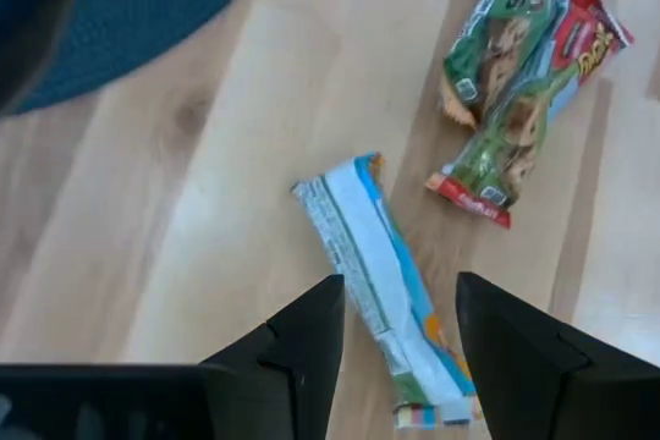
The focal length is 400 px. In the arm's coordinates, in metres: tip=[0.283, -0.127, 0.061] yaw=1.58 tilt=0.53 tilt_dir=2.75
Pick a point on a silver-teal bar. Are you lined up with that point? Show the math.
Silver-teal bar: pixel (383, 284)
Where the gripper would land: (364, 288)
Error right in the picture ≈ 0.007 m
Error up in the picture ≈ 0.002 m
Picture right, in the arm's axes = (cos(yaw), sin(yaw)) = (cos(1.58), sin(1.58)) = (-0.009, 1.000)
Picture up, in the arm's axes = (-sin(yaw), cos(yaw)) = (-1.000, -0.009)
Move = error right · picture right + error up · picture up = 0.007 · (-0.009, 1.000) + 0.002 · (-1.000, -0.009) = (-0.002, 0.007) m
New position = tip + move = (0.283, -0.127) + (-0.002, 0.007) = (0.281, -0.120) m
Distance to move = √((-0.002)² + 0.007²) = 0.007 m
Lined up (within 0.02 m)? 0.007 < 0.02, so yes
